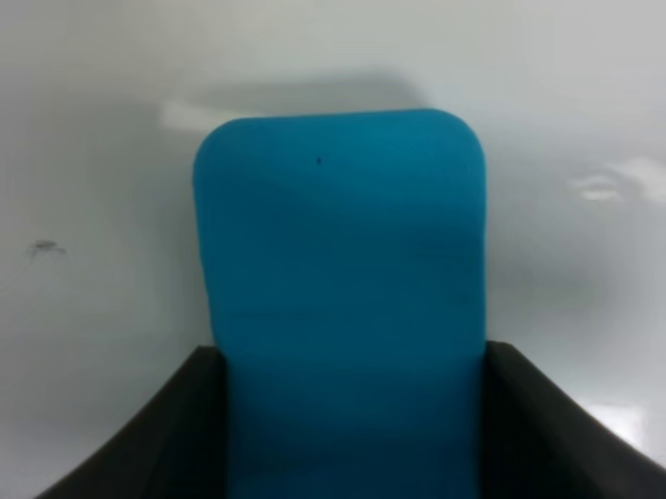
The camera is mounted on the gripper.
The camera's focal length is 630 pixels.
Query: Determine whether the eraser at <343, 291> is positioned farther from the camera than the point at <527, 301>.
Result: no
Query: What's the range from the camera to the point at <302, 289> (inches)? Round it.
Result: 4 inches from the camera.
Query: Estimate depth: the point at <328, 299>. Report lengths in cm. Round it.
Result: Roughly 11 centimetres from the viewpoint.
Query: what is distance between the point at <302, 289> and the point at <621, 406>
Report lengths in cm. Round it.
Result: About 8 centimetres, straight-line.
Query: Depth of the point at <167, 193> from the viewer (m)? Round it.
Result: 0.14 metres, roughly.
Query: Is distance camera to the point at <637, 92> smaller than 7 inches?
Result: yes
